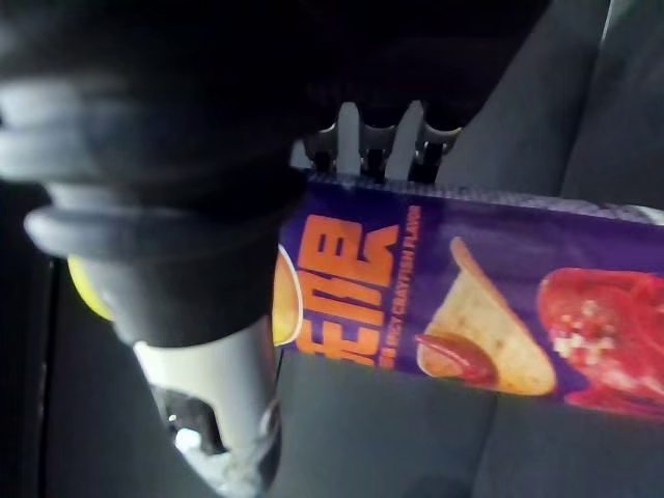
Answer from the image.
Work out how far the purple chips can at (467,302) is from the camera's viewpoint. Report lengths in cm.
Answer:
8.7 centimetres.
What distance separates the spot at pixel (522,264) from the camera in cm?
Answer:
8.2 centimetres.
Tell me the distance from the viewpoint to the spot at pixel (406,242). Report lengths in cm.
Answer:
8.8 centimetres.
